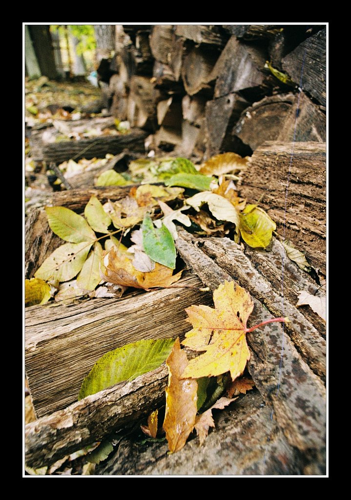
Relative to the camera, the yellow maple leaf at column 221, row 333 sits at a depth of three hundred sixty-one millimetres.
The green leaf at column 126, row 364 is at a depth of three hundred ninety-seven millimetres.
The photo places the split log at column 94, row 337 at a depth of four hundred twelve millimetres.
